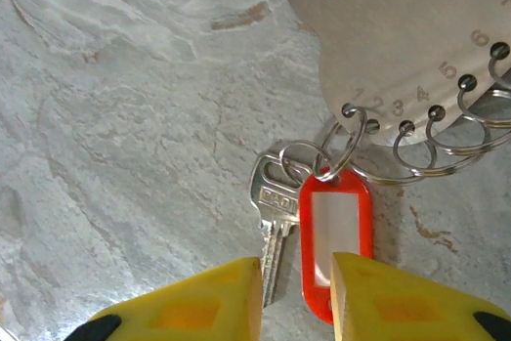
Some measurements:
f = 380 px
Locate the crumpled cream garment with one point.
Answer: I don't see any crumpled cream garment in this image.
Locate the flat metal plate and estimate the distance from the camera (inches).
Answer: 438,2, 3.9 in
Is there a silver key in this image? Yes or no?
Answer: Yes.
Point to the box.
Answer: I don't see the box anywhere in the frame.
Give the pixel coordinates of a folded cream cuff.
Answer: I can't answer that: there isn't a folded cream cuff in the photo.
